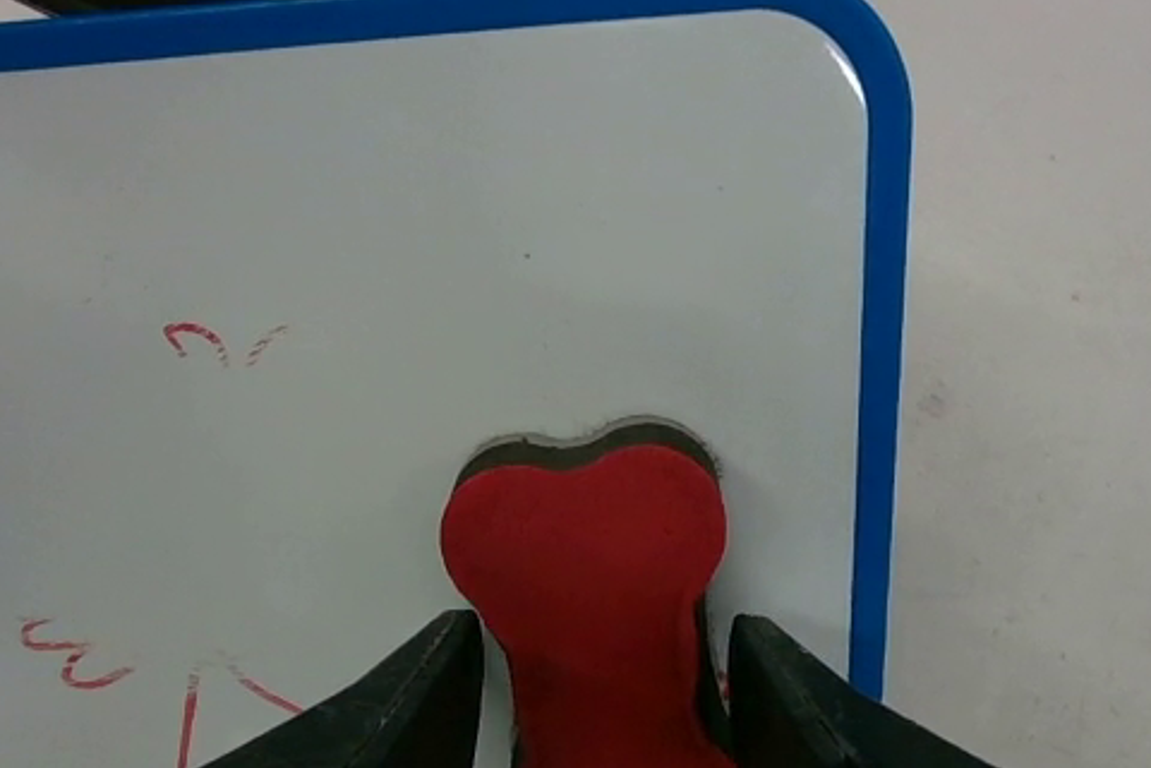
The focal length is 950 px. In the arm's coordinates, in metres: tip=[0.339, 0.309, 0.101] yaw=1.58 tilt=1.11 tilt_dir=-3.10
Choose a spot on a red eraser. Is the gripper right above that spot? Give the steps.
Red eraser: pixel (586, 546)
Spot straight below the gripper: (585, 619)
Offset right in the picture ≈ 0.002 m
Offset up in the picture ≈ 0.007 m
Picture right, in the arm's axes = (cos(yaw), sin(yaw)) = (cos(1.58), sin(1.58)) = (-0.009, 1.000)
Picture up, in the arm's axes = (-sin(yaw), cos(yaw)) = (-1.000, -0.009)
Move = offset right × picture right + offset up × picture up = 0.002 × (-0.009, 1.000) + 0.007 × (-1.000, -0.009) = (-0.007, 0.002) m
New position = tip + move = (0.339, 0.309) + (-0.007, 0.002) = (0.332, 0.311) m
Distance to move = √((-0.007)² + 0.002²) = 0.007 m
Lined up (within 0.02 m)? 0.007 < 0.02, so yes
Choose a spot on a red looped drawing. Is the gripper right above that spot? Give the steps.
Red looped drawing: pixel (181, 330)
Spot straight below the gripper: (585, 619)
Offset right in the picture ≈ -0.055 m
Offset up in the picture ≈ 0.038 m
Picture right, in the arm's axes = (cos(yaw), sin(yaw)) = (cos(1.58), sin(1.58)) = (-0.009, 1.000)
Picture up, in the arm's axes = (-sin(yaw), cos(yaw)) = (-1.000, -0.009)
Move = offset right × picture right + offset up × picture up = -0.055 × (-0.009, 1.000) + 0.038 × (-1.000, -0.009) = (-0.038, -0.055) m
New position = tip + move = (0.339, 0.309) + (-0.038, -0.055) = (0.301, 0.254) m
Distance to move = √((-0.038)² + (-0.055)²) = 0.067 m
Lined up (within 0.02 m)? 0.067 ≥ 0.02, so no
